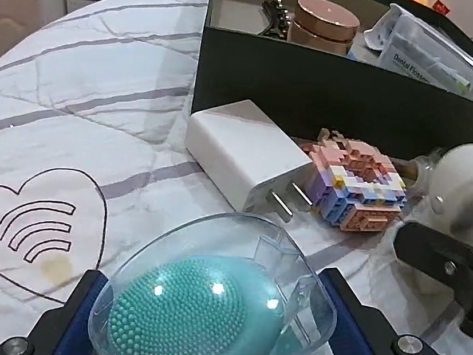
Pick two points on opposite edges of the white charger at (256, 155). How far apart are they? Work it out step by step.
Actual size ≈ 4.1 cm
Edge pixels: (217, 187), (285, 133)
Size in the image = √((285 - 217)² + (187 - 133)²) = 87 px
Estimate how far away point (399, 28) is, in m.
0.238
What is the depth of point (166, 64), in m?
0.223
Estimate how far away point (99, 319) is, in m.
0.089
